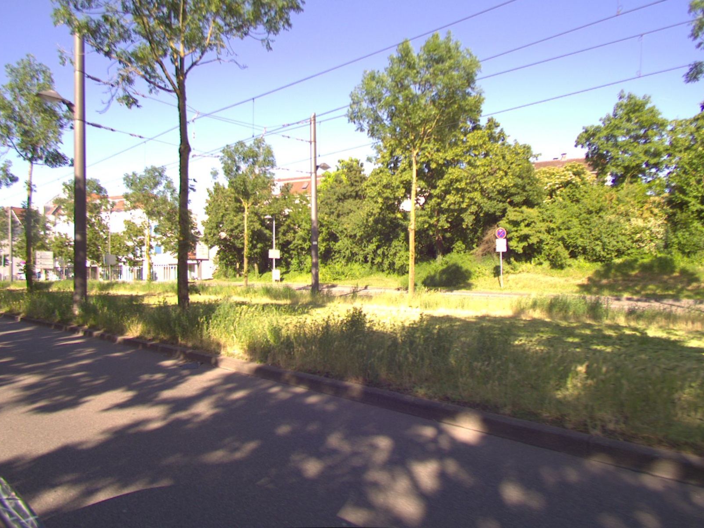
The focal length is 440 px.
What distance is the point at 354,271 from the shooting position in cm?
3865

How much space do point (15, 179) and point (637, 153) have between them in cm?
3623

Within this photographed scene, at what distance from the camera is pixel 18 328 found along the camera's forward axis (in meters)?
11.5

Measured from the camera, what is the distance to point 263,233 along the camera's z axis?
41.6 metres

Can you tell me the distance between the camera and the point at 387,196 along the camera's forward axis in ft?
97.7

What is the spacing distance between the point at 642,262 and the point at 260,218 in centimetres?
3092

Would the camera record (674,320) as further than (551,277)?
No

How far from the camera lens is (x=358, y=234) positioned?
36.9 meters

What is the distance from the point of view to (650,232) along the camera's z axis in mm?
22735

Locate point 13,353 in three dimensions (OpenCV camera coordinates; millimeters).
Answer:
(-6178, 1586, 7866)

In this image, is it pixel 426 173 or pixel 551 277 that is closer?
pixel 551 277

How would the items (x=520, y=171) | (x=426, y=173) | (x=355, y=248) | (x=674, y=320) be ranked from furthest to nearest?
(x=355, y=248)
(x=426, y=173)
(x=520, y=171)
(x=674, y=320)

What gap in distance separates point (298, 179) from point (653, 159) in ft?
181

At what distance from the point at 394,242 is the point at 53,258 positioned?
7005cm

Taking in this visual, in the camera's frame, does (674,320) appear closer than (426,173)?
Yes

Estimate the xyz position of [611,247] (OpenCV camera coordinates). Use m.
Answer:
(13.41, -0.82, 23.06)

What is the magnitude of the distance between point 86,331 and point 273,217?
31486mm

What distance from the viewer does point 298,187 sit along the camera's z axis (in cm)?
6943

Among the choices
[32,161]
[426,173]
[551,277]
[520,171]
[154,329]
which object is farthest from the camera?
[426,173]

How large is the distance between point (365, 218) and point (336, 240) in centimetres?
577

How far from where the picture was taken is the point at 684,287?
19746 millimetres

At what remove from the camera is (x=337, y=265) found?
4075 cm

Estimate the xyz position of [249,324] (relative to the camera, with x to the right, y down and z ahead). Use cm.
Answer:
(-197, 112, 835)
